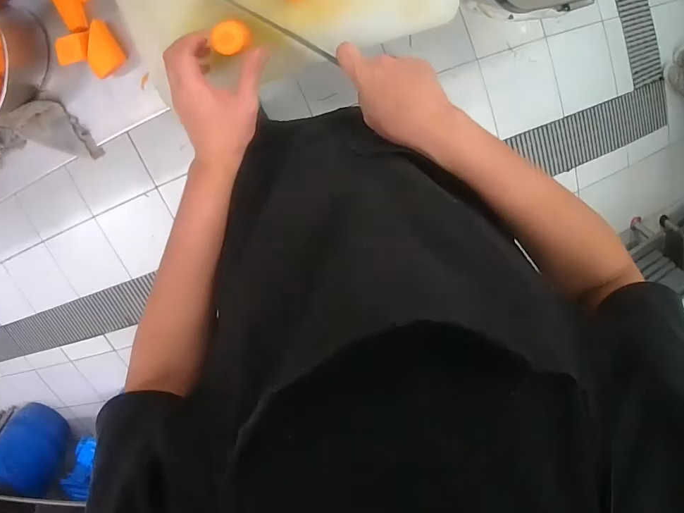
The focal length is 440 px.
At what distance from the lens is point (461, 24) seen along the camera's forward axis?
128.4 cm

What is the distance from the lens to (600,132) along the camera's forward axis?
153.6cm

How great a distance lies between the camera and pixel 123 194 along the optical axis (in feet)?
4.696

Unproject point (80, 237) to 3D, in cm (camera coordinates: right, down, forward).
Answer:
(-103.9, -6.3, 151.6)

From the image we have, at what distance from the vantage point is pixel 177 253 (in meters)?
0.413

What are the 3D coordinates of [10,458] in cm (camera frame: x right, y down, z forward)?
(-163.6, 112.9, 159.9)

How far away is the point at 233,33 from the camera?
15.87 inches

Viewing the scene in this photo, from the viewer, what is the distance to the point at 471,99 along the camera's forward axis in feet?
4.627

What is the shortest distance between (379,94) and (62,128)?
43.1 cm

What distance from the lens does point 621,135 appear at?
5.155ft

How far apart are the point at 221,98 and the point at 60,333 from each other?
1.965m

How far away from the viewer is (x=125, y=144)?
54.39 inches

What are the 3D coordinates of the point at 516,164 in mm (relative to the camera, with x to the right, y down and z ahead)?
(167, -81, 378)

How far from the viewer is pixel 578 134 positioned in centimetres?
152.0
